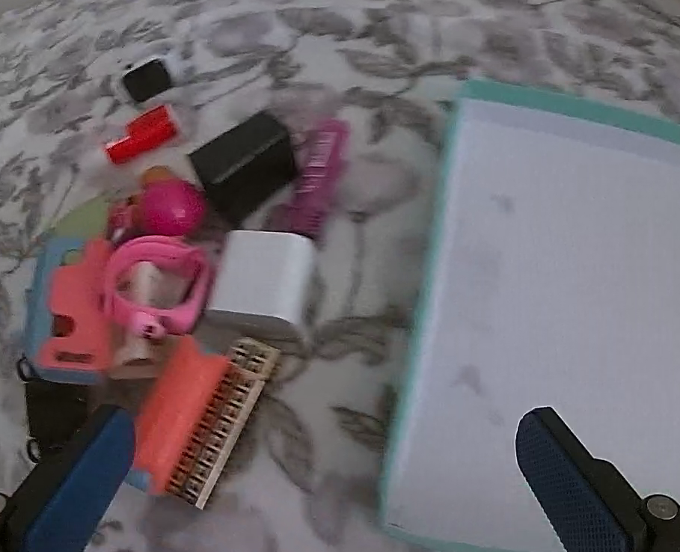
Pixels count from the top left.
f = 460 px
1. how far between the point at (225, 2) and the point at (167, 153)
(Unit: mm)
About 205 millimetres apart.
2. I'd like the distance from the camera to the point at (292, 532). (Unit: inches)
The point at (292, 532) sits about 6.8 inches away.
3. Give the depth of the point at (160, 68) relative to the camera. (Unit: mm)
The camera is 304 millimetres from the point at (160, 68).
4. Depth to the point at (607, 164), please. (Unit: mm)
Around 236 millimetres.
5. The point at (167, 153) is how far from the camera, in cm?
About 28.6 centimetres.
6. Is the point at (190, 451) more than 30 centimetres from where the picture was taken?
nope
